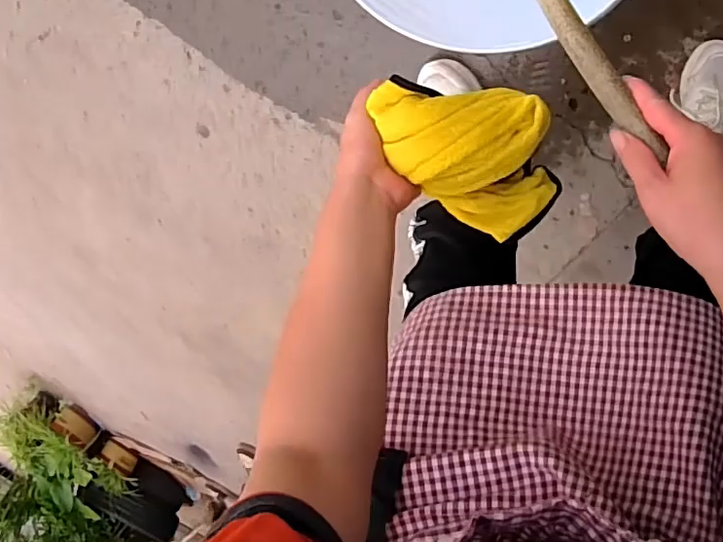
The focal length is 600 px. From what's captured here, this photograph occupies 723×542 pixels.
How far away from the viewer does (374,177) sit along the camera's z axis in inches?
17.50

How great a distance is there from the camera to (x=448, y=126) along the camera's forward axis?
0.415 m

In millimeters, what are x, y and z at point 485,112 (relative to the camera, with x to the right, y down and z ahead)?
(88, -113, 410)

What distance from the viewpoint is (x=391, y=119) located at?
440mm

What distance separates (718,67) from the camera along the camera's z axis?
667 mm

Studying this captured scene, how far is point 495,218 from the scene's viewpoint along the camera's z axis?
0.468m

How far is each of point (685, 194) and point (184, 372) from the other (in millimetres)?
1890

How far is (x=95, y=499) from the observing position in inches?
125.26

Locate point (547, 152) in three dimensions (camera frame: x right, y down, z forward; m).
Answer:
(0.304, -0.195, 0.934)

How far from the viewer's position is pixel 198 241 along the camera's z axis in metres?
1.423

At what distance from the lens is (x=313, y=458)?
1.094 ft

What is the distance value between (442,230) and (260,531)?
0.554 m

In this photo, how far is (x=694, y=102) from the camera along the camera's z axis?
0.707 m

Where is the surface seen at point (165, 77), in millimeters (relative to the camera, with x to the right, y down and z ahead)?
(-405, -384, 1124)

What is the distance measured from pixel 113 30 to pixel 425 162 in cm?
95.8
